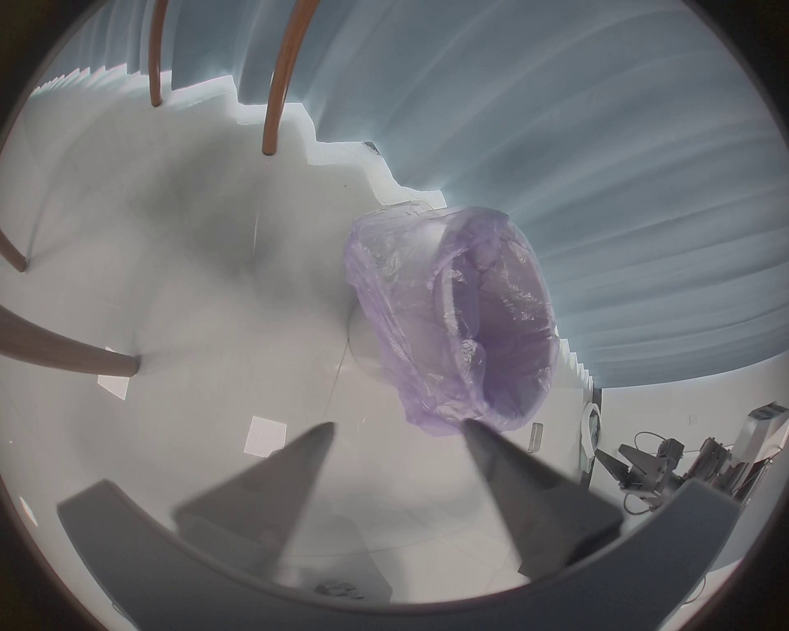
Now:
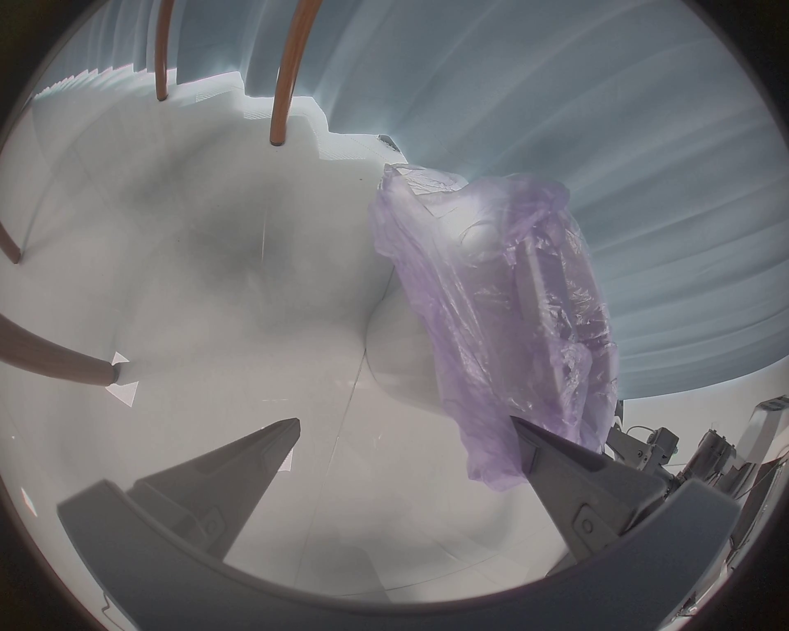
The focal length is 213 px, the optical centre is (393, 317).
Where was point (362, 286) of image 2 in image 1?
[344, 283]
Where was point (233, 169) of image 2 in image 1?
[228, 177]
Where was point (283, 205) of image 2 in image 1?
[275, 211]
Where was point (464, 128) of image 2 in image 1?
[439, 140]
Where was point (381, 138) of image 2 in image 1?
[365, 144]
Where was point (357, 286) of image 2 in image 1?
[340, 284]
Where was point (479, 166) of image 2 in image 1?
[454, 172]
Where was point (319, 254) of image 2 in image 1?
[307, 256]
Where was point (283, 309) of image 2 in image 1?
[277, 305]
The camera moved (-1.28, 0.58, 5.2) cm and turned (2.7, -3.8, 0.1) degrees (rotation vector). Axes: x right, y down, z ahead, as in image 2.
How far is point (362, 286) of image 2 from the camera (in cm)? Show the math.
In image 1: (344, 283)
Lens distortion: small
Corrected for the turn = (344, 283) rotated by (-2.7, 3.8, -0.1) degrees = (359, 294)
Shift in y = 294 - 286 = 8 px, too small to triangulate
Estimated depth ≈ 30.6 cm
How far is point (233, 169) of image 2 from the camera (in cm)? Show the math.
In image 1: (228, 177)
Lens distortion: too large to triangulate
Estimated depth ≈ 23.6 cm
